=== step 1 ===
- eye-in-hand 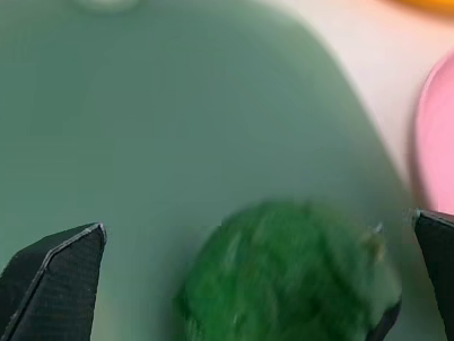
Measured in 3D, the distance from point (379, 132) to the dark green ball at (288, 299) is 0.132 metres.
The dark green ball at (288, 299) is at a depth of 0.102 metres.
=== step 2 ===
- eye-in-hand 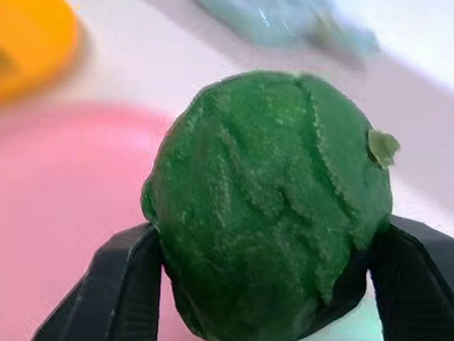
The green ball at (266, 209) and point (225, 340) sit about 0.029 metres from each other.
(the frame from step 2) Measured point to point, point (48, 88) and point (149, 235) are 0.273 metres apart.
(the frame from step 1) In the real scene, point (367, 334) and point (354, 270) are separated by 0.016 metres, point to point.
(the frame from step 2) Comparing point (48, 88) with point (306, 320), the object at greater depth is point (48, 88).
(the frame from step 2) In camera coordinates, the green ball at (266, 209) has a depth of 0.077 metres.
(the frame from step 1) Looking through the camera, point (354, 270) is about 0.105 metres away.
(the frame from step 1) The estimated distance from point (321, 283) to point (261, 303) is 0.015 metres.
